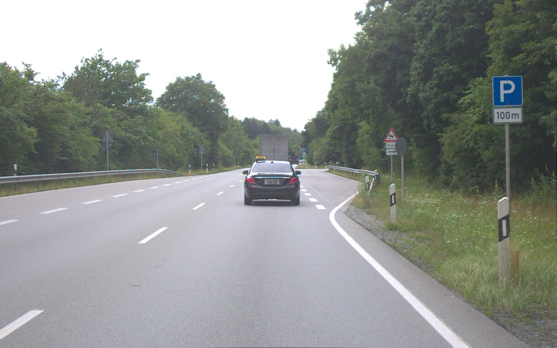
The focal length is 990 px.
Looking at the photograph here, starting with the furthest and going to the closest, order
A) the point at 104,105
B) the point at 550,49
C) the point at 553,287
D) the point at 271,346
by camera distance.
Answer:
the point at 104,105 > the point at 550,49 > the point at 553,287 > the point at 271,346

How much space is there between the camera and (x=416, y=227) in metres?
21.5

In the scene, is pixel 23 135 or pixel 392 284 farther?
pixel 23 135

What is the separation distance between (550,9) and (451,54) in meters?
13.6

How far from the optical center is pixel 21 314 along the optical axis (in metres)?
9.59

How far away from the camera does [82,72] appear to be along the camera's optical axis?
248 ft

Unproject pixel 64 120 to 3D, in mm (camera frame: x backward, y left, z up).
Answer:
(-61188, 13055, 3079)

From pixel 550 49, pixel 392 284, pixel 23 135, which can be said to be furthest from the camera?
pixel 23 135

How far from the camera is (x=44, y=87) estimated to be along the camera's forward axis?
184ft

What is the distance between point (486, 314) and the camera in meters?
9.79

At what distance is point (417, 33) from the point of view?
5455 centimetres

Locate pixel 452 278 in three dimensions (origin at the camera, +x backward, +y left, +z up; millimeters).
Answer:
(-12276, -2179, -1325)

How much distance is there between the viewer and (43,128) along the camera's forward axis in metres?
50.9

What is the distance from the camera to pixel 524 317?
31.4 feet

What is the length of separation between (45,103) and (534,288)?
1883 inches

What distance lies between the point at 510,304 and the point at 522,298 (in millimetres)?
145

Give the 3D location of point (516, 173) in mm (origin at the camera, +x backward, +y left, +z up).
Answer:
(-35284, -8508, -105)

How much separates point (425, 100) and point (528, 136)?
15.1 m

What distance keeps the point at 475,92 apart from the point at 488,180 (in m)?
3.60

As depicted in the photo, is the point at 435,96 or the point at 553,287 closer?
the point at 553,287

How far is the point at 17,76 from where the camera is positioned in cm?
5304

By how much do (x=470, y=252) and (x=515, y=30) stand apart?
1998 cm

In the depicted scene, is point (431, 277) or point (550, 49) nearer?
point (431, 277)
